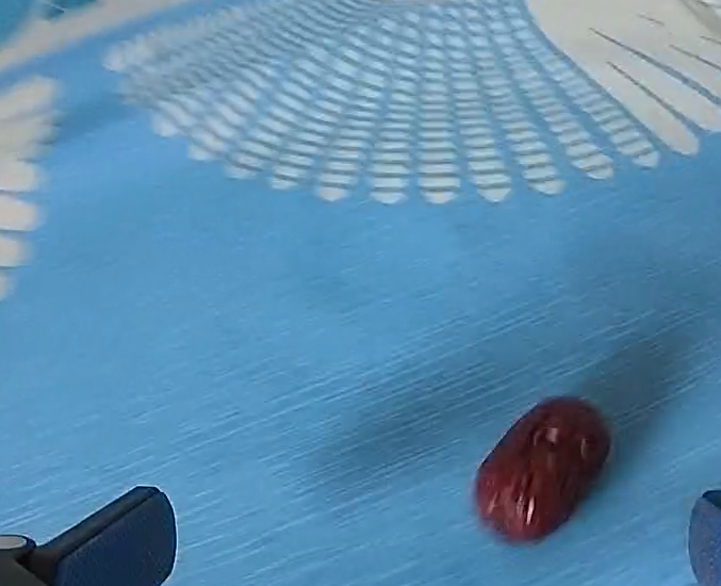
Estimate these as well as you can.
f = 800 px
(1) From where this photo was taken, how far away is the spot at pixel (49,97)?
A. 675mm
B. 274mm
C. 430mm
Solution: B
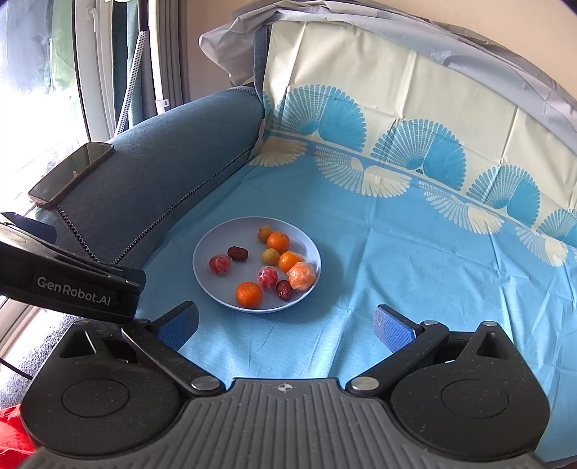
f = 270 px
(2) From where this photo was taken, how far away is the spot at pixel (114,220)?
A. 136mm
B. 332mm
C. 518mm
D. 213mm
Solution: B
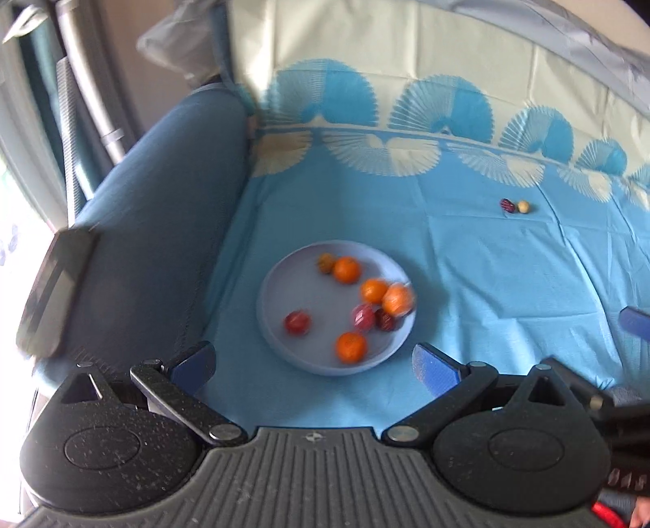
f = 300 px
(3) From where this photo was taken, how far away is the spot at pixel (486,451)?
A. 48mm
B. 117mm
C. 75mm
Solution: A
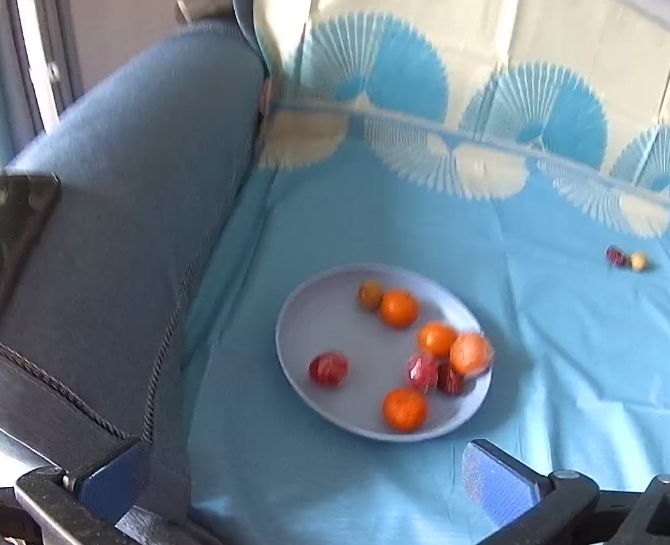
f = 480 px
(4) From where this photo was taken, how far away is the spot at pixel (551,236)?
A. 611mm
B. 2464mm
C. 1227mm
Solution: A
